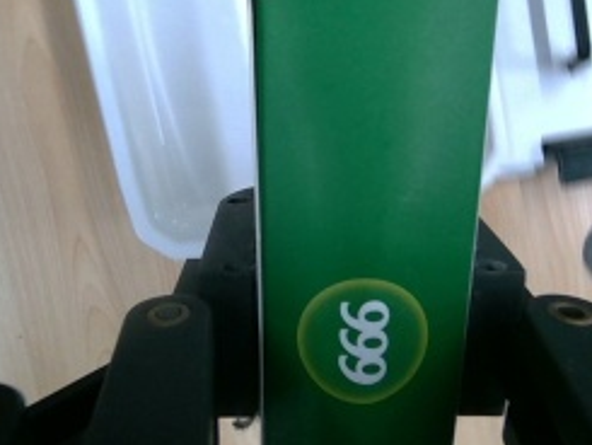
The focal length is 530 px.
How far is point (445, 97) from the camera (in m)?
0.064
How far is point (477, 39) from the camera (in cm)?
6.2
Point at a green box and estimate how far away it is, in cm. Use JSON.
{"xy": [373, 8], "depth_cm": 6.1}
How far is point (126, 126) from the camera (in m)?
0.220
